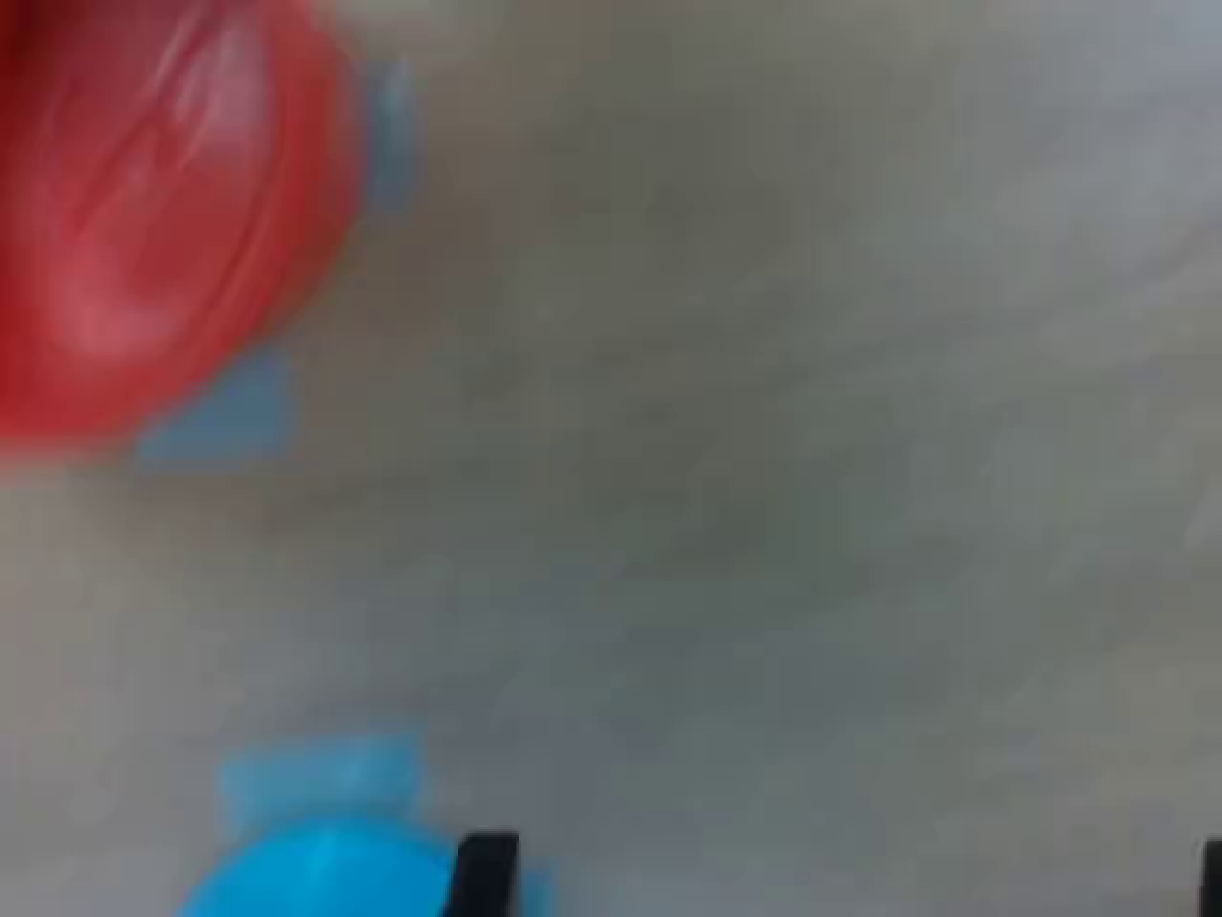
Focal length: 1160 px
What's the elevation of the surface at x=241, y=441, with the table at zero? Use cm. Its height is 0.0 cm.
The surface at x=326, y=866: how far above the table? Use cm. Its height is 3.2 cm.
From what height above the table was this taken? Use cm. The camera is at 24.1 cm.
